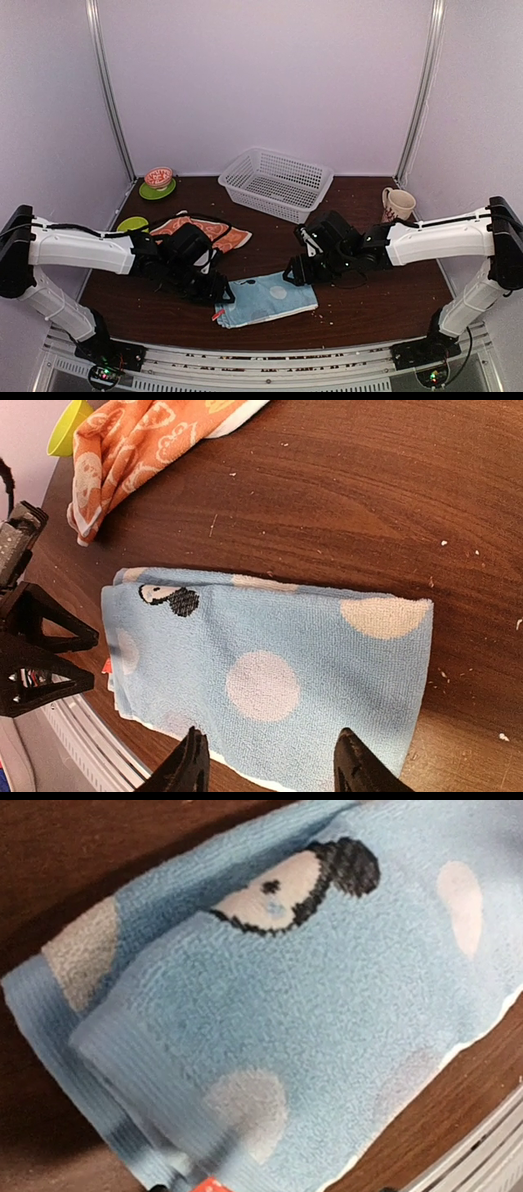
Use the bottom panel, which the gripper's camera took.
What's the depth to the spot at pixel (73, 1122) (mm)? 112 mm
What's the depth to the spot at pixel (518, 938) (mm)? 187 mm
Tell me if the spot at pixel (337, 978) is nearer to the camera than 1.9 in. no
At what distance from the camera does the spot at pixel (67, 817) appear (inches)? 3.7 in
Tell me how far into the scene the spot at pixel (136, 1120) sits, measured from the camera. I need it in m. 0.091 m
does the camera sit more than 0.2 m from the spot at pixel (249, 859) no
